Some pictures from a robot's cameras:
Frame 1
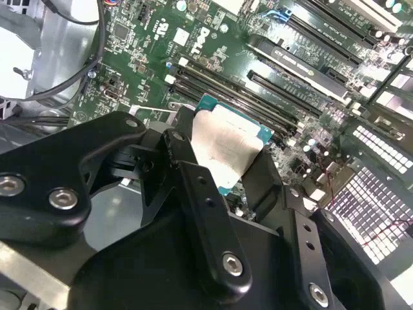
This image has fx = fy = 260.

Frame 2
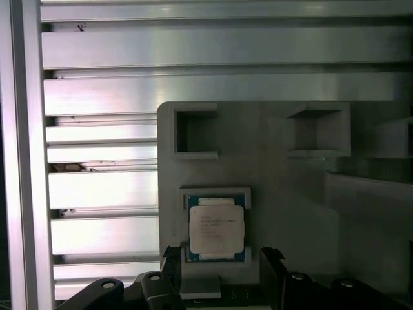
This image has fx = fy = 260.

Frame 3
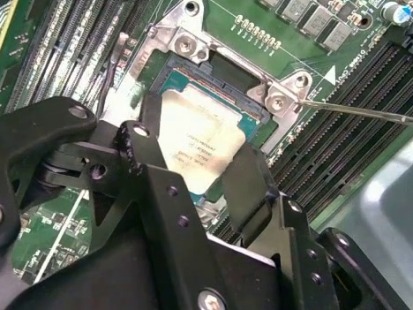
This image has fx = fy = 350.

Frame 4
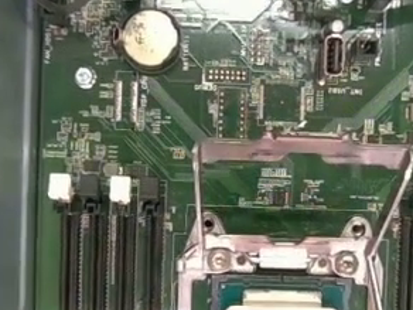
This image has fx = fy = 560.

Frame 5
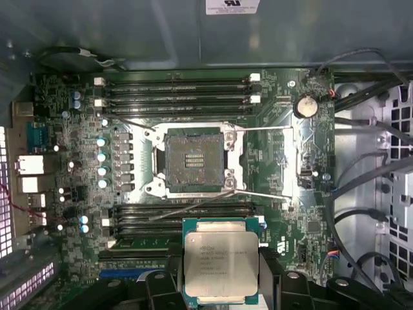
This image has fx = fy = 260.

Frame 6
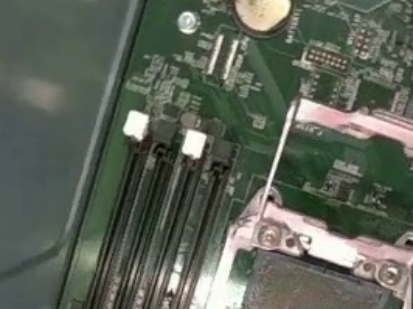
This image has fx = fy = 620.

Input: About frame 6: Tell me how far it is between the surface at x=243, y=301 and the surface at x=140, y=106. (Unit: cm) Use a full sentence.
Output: The surface at x=243, y=301 and the surface at x=140, y=106 are 8.2 centimeters apart.
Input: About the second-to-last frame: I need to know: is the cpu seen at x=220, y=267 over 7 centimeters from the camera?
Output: Yes
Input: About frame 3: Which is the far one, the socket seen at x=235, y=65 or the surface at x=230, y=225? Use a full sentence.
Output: Of the pair the socket seen at x=235, y=65 and the surface at x=230, y=225, the one farther out is the surface at x=230, y=225.
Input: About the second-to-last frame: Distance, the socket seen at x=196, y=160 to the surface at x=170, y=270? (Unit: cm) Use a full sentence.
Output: The distance of the socket seen at x=196, y=160 from the surface at x=170, y=270 is about 15.0 centimeters.
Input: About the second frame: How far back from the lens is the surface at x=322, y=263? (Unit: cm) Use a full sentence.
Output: Looking through the camera, the surface at x=322, y=263 is about 21.9 centimeters away.
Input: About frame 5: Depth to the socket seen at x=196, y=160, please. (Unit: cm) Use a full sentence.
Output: The camera's distance to the socket seen at x=196, y=160 comes out to 25.9 centimeters.
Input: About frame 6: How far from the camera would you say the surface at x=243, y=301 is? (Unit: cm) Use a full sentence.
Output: The surface at x=243, y=301 has a depth from the camera of 22.9 centimeters.
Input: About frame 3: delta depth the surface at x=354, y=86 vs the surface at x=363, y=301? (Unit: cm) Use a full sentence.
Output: The range offset of the surface at x=354, y=86 beyond the surface at x=363, y=301 is 5.3 centimeters.
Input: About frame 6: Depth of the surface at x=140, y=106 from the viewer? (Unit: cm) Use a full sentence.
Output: The photo places the surface at x=140, y=106 at a depth of 23.6 centimeters.
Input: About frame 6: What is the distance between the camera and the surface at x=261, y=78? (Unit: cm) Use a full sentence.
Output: The estimated depth of the surface at x=261, y=78 from the camera is 22.9 centimeters.
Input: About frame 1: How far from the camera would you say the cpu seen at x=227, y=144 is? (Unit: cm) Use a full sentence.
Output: Looking through the camera, the cpu seen at x=227, y=144 is about 14.3 centimeters away.
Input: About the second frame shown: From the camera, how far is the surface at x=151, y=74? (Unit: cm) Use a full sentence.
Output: The surface at x=151, y=74 appears at a camera distance of 21.7 centimeters.
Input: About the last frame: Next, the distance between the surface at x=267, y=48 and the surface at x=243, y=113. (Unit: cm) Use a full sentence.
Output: The distance from the surface at x=267, y=48 to the surface at x=243, y=113 is 2.5 centimeters.
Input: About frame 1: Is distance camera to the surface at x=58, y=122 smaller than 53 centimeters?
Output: Yes
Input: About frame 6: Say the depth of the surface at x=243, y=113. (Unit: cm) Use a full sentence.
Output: Along the camera's viewing axis, the surface at x=243, y=113 is 23.0 centimeters out.
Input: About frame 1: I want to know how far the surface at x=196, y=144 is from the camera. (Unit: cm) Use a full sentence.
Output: The distance between the lens and the surface at x=196, y=144 is 14.3 centimeters.
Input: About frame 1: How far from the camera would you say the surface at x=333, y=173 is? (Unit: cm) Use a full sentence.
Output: The depth of the surface at x=333, y=173 is 30.8 centimeters.
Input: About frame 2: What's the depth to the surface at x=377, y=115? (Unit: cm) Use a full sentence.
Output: The distance from the camera to the surface at x=377, y=115 is 21.6 centimeters.
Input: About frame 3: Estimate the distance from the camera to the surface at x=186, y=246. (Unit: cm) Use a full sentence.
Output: The surface at x=186, y=246 lies at roughly 7.1 centimeters from the camera.
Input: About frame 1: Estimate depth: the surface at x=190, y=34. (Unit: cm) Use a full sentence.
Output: The camera's distance to the surface at x=190, y=34 comes out to 24.8 centimeters.
